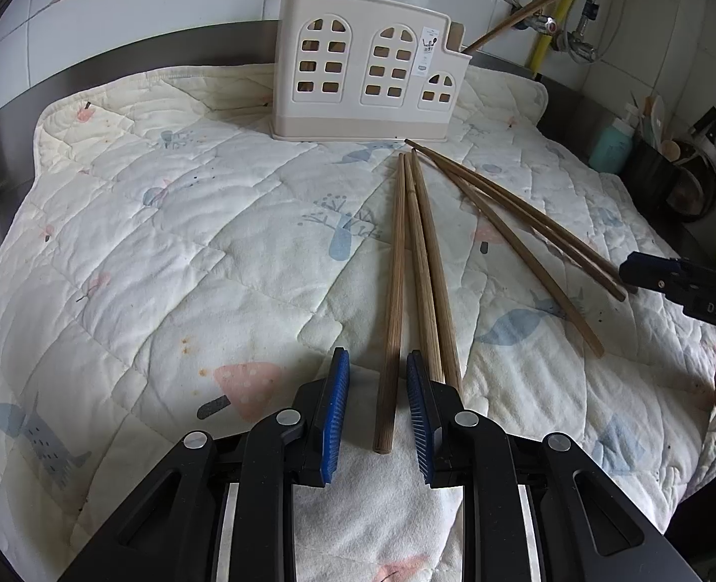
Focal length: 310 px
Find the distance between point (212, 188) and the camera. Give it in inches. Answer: 7.6 inches
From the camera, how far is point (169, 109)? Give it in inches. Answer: 9.9 inches
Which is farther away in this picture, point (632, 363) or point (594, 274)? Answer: point (594, 274)
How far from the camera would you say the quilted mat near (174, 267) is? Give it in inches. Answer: 5.7 inches
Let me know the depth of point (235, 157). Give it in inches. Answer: 8.9 inches
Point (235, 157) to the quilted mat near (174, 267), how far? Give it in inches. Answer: 5.0 inches
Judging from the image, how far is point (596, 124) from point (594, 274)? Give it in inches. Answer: 20.8 inches
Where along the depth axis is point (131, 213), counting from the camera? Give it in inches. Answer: 6.7 inches
